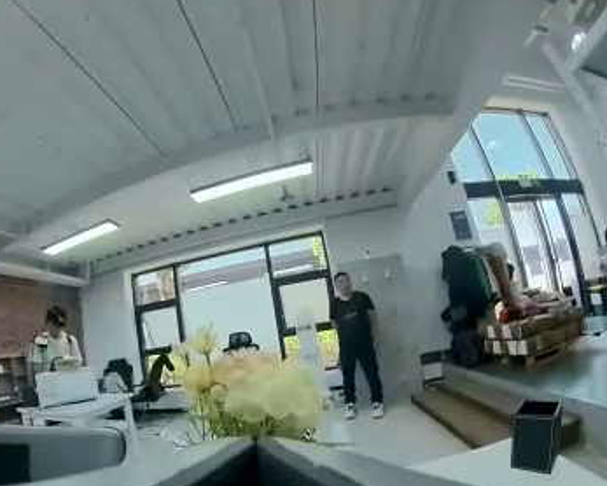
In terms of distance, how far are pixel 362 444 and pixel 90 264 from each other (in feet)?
16.704

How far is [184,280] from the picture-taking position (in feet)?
13.810

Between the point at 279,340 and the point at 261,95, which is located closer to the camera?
the point at 261,95

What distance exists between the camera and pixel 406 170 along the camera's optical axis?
3601 millimetres

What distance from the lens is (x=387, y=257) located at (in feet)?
11.205

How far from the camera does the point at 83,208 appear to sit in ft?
7.354

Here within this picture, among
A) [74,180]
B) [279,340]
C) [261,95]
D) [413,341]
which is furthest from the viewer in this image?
[279,340]

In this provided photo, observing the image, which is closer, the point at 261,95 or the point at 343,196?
the point at 261,95

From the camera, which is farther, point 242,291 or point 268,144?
point 242,291

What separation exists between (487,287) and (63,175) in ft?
16.153

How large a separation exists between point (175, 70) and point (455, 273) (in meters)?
3.741

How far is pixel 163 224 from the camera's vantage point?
3582 mm

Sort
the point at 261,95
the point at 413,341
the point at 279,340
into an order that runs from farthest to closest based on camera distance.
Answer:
the point at 279,340
the point at 413,341
the point at 261,95

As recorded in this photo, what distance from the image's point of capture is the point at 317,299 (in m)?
4.047

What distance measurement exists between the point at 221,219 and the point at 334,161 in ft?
6.083

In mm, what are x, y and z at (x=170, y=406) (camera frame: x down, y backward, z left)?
(2500, -3230, 2047)

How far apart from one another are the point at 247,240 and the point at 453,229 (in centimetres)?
322.4

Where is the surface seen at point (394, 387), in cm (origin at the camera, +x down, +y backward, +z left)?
(167.7, -286.0, -116.6)

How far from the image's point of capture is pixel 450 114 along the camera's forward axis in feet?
7.673

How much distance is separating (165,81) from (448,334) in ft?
13.880

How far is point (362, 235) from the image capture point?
13.335 feet

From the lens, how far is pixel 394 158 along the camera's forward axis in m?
3.322

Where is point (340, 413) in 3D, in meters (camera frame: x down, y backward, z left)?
(1.927, -2.650, -0.492)
